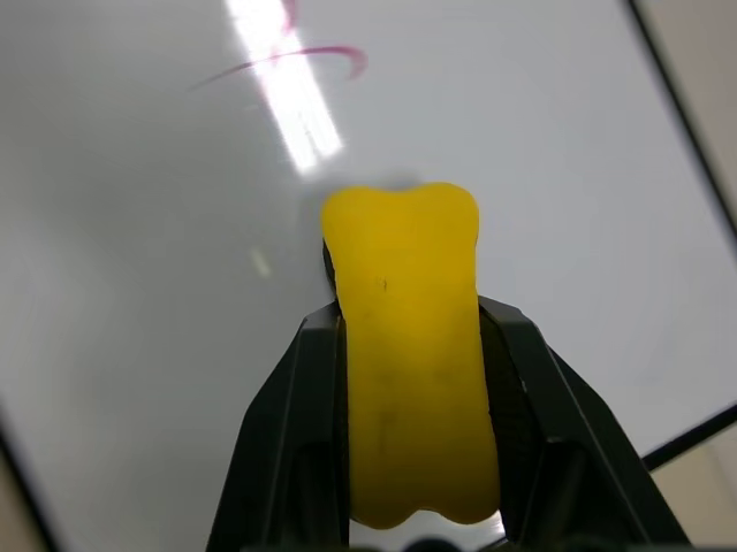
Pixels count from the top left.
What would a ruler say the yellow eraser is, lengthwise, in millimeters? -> Around 59 mm.
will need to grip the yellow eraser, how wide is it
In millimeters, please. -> Around 24 mm.
